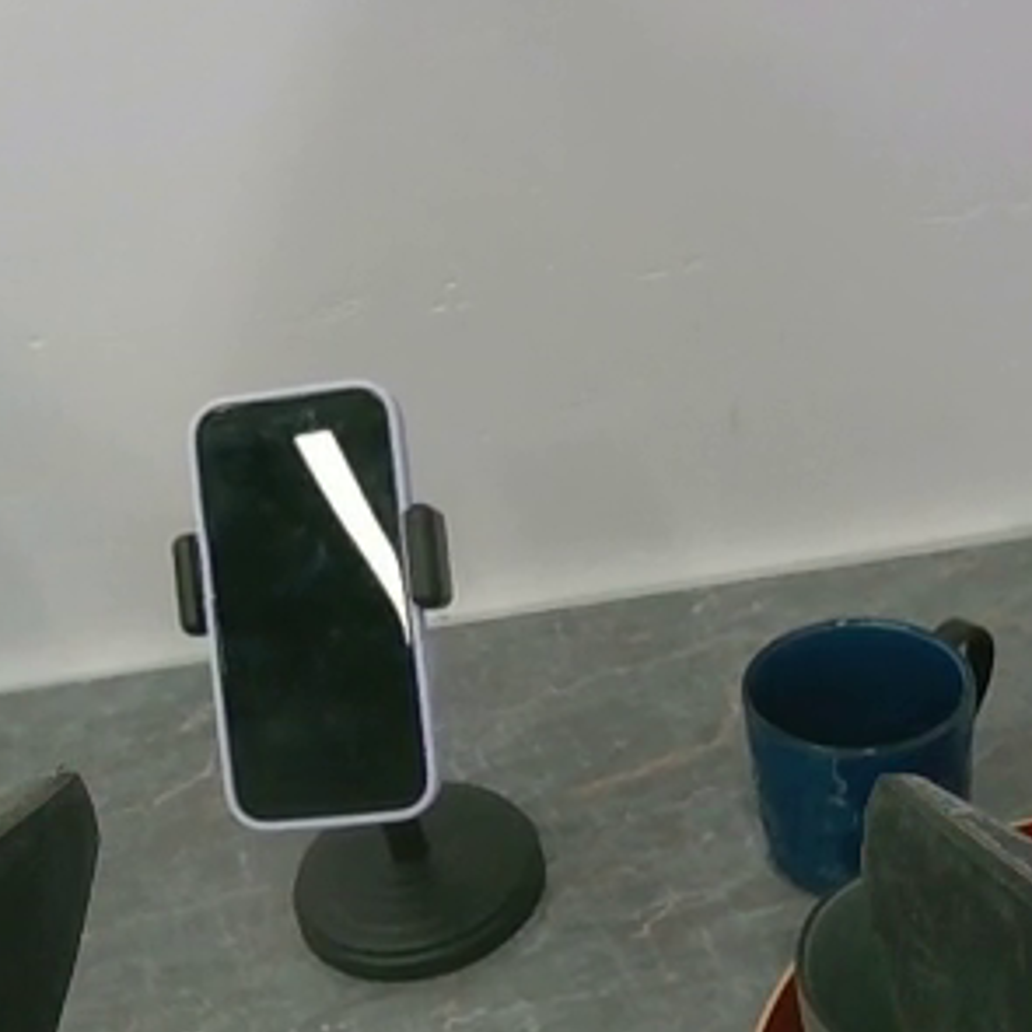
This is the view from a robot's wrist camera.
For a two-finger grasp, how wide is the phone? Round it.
7 cm.
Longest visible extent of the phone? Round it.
15 cm.
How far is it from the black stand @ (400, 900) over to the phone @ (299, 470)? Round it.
21 cm.
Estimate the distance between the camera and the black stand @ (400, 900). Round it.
58 cm.
